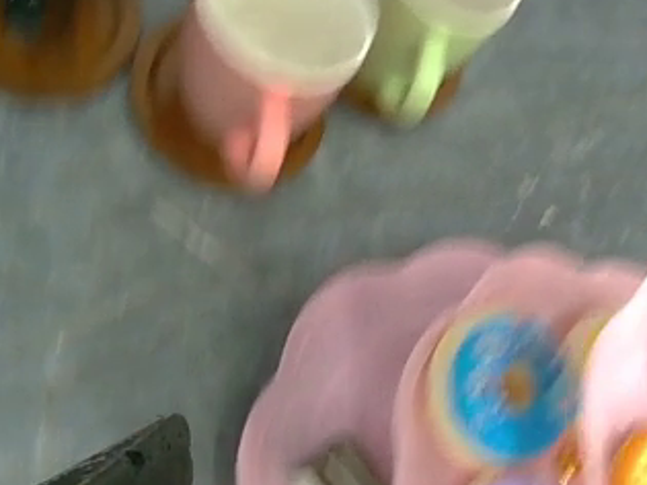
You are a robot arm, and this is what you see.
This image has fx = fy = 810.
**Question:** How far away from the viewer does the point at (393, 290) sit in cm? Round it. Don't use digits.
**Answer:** Forty-six centimetres.

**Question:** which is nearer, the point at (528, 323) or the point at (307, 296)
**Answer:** The point at (528, 323).

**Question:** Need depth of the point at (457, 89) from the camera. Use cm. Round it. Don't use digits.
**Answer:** Fifty-four centimetres.

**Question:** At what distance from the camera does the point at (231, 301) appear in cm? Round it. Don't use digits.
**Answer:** Forty-five centimetres.

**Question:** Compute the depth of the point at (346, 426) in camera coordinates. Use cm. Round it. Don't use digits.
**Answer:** Forty-four centimetres.

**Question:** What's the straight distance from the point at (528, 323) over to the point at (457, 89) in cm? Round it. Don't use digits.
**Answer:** Twenty-four centimetres.

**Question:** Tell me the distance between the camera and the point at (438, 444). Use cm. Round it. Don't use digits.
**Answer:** Thirty-three centimetres.

